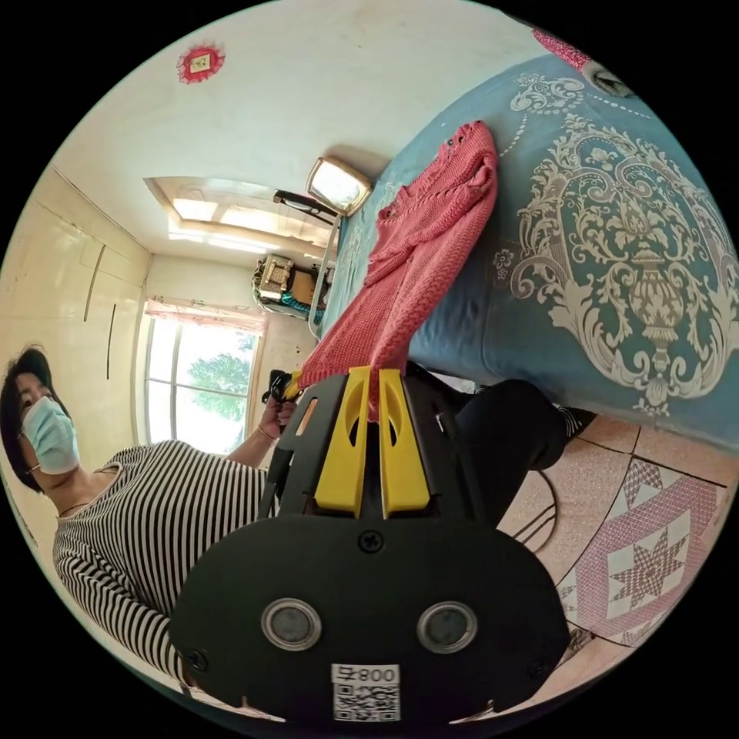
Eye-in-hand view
the spot at pixel x=285, y=245 z-depth ... 190.2 centimetres
closer: the spot at pixel x=349, y=281 or the spot at pixel x=248, y=386 ... the spot at pixel x=349, y=281
depth reading for the spot at pixel x=291, y=215 ... 144.5 centimetres
viewer distance to the spot at pixel x=501, y=380 ... 28.5 centimetres
depth of the spot at pixel x=399, y=489 ... 6.3 centimetres
the spot at pixel x=306, y=468 distance from viewpoint ... 6.7 centimetres
